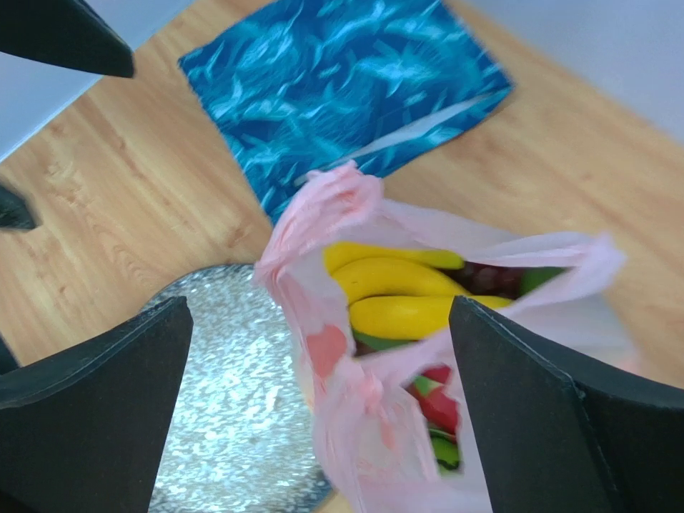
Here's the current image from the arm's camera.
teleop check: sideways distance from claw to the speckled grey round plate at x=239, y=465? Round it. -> 0.08 meters to the left.
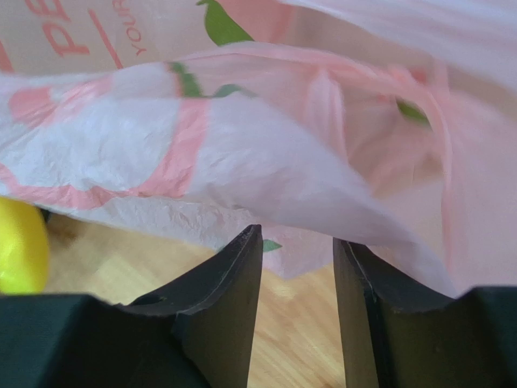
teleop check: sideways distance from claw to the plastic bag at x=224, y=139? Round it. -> 0.02 meters to the left.
